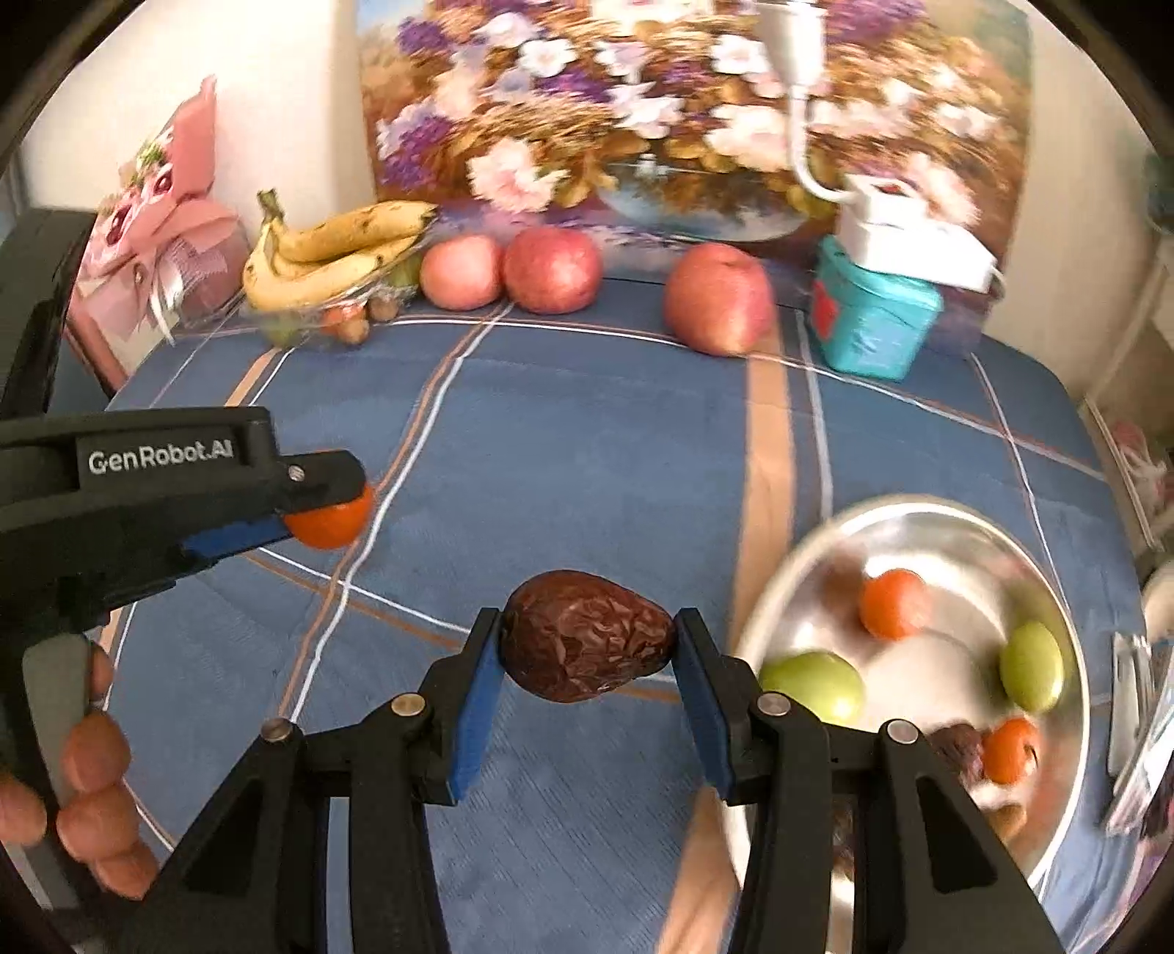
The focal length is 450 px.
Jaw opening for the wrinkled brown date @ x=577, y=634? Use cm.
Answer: 4.4
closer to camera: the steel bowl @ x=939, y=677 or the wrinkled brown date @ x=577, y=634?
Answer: wrinkled brown date
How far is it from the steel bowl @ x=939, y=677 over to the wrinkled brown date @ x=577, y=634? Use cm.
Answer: 19.8
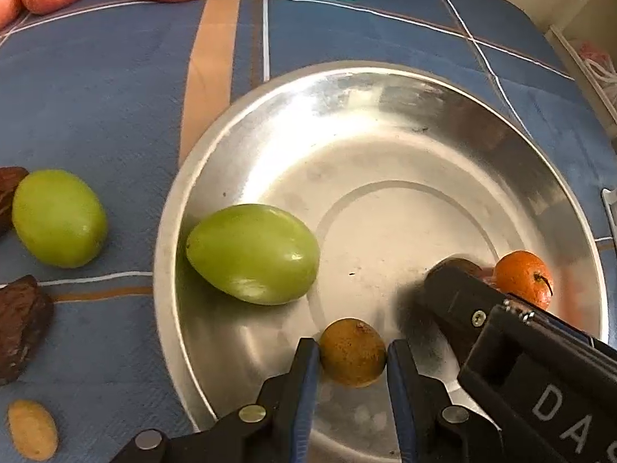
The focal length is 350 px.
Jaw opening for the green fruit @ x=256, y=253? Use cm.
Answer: 3.4
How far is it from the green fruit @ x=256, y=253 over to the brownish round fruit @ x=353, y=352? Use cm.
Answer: 4.6
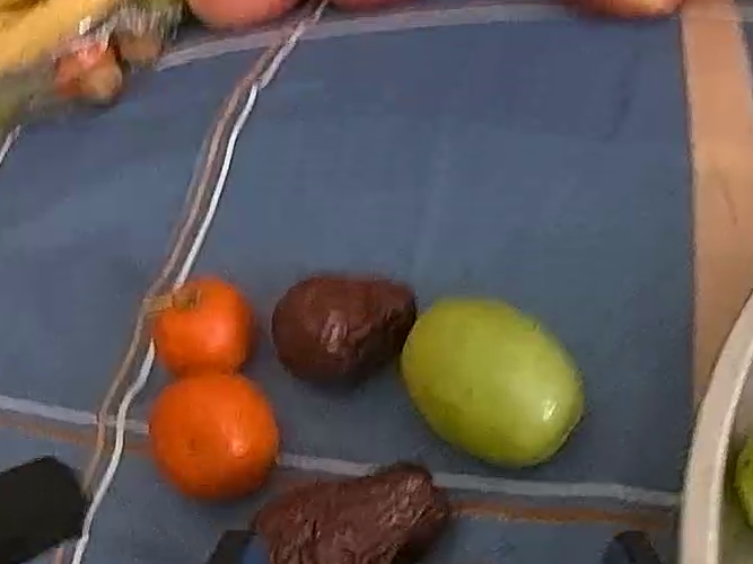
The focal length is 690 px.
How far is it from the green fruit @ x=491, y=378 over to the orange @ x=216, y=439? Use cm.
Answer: 7.9
